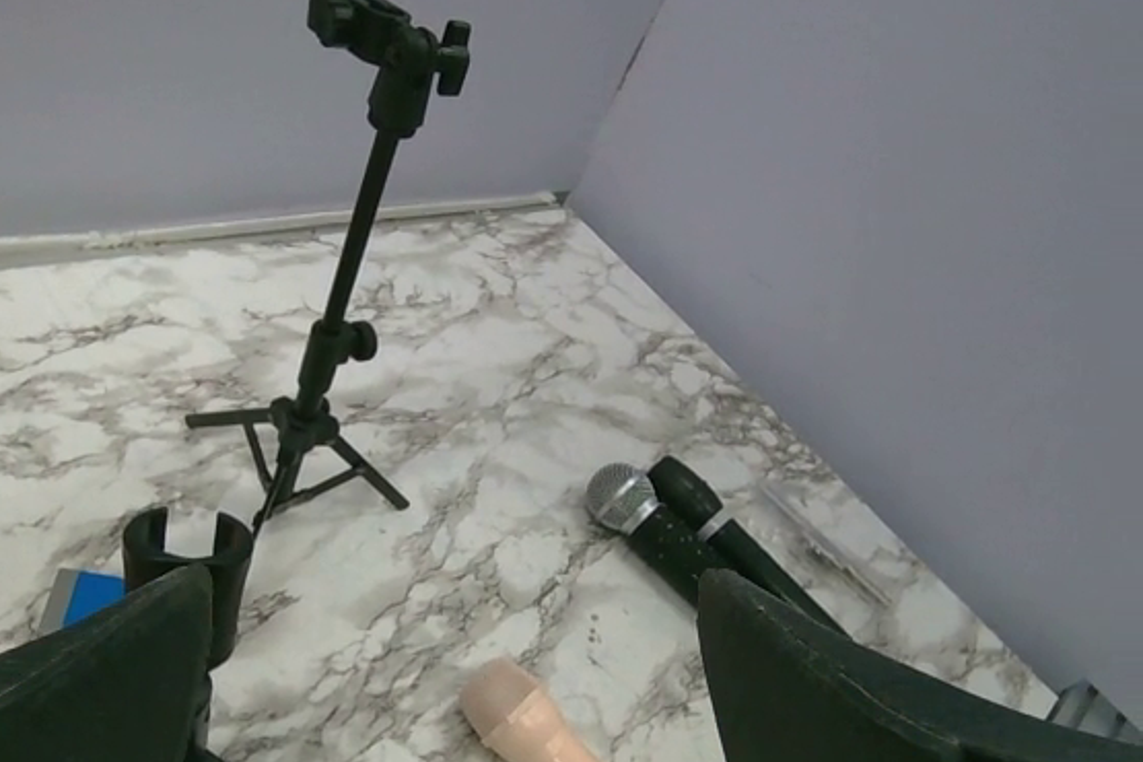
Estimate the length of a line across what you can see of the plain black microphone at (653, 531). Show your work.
Real size ≈ 4.0 cm
Edges: (634, 552), (670, 513)
Apparent size = √((670 − 634)² + (552 − 513)²) = 53 px
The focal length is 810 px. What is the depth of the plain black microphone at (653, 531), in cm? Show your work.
Distance from the camera = focal length × real size / apparent size = 810 × 4.0 / 53 = 61.1 cm
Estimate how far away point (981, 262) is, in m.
0.69
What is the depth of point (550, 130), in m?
0.89
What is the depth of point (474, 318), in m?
0.75
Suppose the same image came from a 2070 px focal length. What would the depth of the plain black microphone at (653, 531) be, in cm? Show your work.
Distance from the camera = focal length × real size / apparent size = 2070 × 4.0 / 53 = 156.2 cm
